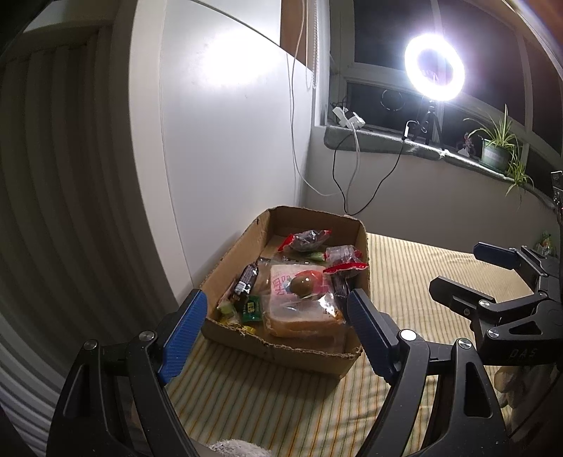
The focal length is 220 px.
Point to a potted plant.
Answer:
(496, 148)

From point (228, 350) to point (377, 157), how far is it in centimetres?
69.8

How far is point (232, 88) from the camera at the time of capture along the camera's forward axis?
0.810 feet

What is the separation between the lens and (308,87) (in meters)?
0.566

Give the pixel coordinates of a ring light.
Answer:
(434,68)

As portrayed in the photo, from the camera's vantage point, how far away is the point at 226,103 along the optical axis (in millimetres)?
247

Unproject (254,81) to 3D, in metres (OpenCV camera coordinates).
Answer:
(-0.037, -0.248, 0.290)

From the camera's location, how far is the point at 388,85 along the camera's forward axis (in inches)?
40.34

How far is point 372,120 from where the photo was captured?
4.071 ft

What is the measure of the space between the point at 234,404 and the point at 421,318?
0.266m

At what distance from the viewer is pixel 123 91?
0.358ft

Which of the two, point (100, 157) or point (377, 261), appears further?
point (377, 261)

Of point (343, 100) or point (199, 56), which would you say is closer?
point (199, 56)

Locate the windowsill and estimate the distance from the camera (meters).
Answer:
(387, 140), 0.599 meters

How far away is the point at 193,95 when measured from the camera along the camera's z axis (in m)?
0.188

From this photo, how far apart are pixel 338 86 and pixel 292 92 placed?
1.003 m

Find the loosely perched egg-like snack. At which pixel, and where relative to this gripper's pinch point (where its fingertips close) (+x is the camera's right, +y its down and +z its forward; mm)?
(302, 285), offset (27, 22, 92)

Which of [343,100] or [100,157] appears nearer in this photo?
[100,157]

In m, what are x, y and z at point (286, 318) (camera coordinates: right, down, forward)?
(0.010, 0.088, 0.208)

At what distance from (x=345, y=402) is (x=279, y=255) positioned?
0.799 ft

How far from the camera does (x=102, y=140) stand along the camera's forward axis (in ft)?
0.440

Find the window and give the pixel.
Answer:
(380, 27)
